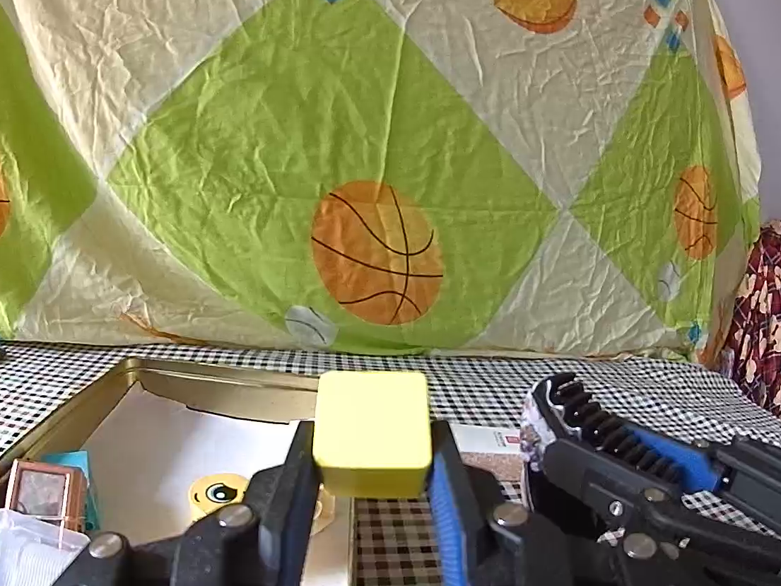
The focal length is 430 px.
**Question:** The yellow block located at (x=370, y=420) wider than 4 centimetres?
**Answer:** nope

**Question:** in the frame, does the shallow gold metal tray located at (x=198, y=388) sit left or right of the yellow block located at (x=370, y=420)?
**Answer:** left

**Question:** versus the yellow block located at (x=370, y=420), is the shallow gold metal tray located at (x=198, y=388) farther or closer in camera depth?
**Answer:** farther

